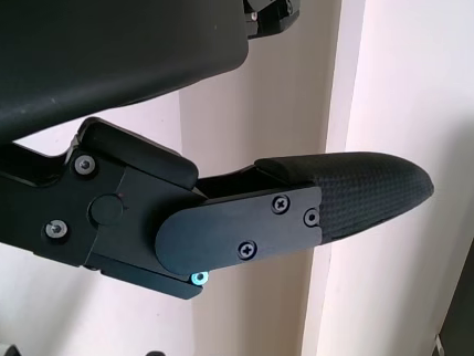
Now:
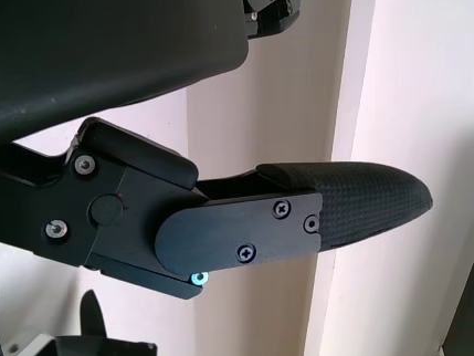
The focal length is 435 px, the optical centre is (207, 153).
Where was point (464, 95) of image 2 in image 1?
[457, 86]
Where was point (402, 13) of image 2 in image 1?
[394, 6]
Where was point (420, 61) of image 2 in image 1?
[412, 53]
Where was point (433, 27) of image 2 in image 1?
[425, 19]
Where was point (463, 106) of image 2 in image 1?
[456, 97]
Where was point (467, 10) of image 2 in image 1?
[458, 2]
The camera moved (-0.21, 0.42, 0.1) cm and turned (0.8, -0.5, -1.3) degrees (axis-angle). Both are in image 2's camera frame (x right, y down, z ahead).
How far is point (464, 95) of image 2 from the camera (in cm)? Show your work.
Match in image 1: (457, 86)
Lens distortion: small
Corrected for the turn = (457, 86) rotated by (-0.8, 0.5, 1.3) degrees = (463, 98)
Disparity in y = 98 - 95 = 3 px, too small to triangulate
Depth ≈ 71.2 cm
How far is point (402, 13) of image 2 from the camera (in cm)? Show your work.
Match in image 1: (394, 6)
Lens distortion: small
Corrected for the turn = (394, 6) rotated by (-0.8, 0.5, 1.3) degrees = (401, 16)
Disparity in y = 16 - 13 = 3 px, too small to triangulate
Depth ≈ 65.1 cm
